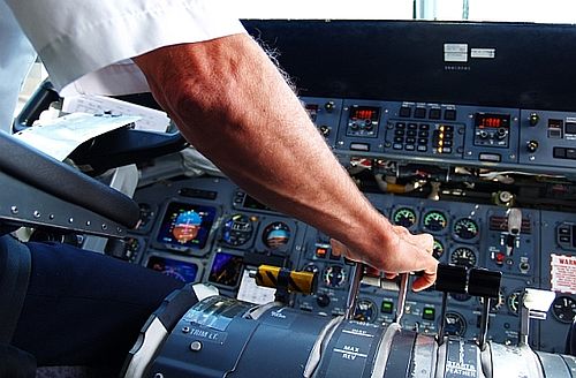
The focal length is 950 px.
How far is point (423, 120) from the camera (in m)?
2.12
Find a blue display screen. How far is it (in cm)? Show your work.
Location: (187, 225)
Endpoints: (158, 233), (214, 217)
Apparent size = sqrt((214 - 158)^2 + (233 - 217)^2) = 58 px
Physical size ≈ 14.0 cm
Distance = focal length * physical size / apparent size = 950 * 14.0 / 58 = 229.3 cm
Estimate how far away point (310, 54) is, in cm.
204.5
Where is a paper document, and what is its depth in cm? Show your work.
Location: (69, 131)
Endpoints: (16, 137), (138, 118)
Apparent size = sqrt((138 - 16)^2 + (137 - 118)^2) = 123 px
Physical size ≈ 17.2 cm
Distance = focal length * physical size / apparent size = 950 * 17.2 / 123 = 132.8 cm
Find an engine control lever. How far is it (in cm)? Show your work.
Location: (486, 293)
Endpoints: (483, 349), (484, 269)
Apparent size = sqrt((484 - 483)^2 + (349 - 269)^2) = 80 px
Physical size ≈ 10.1 cm
Distance = focal length * physical size / apparent size = 950 * 10.1 / 80 = 119.9 cm
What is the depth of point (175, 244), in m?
2.23
